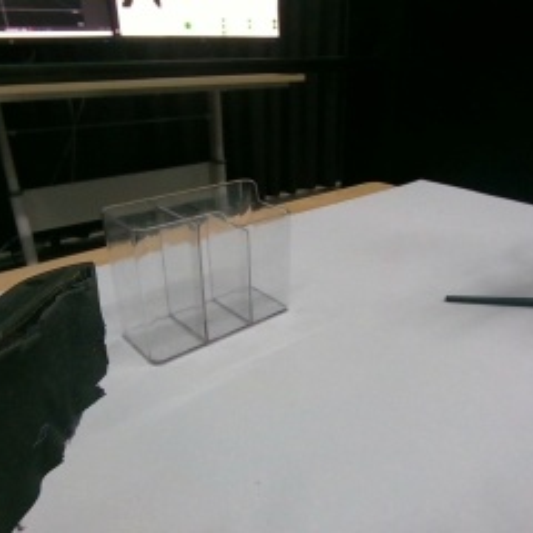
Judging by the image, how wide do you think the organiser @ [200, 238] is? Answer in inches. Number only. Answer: 5.4
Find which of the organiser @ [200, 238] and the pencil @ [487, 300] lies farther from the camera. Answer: pencil
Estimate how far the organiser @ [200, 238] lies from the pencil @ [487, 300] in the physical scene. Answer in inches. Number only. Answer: 10.1
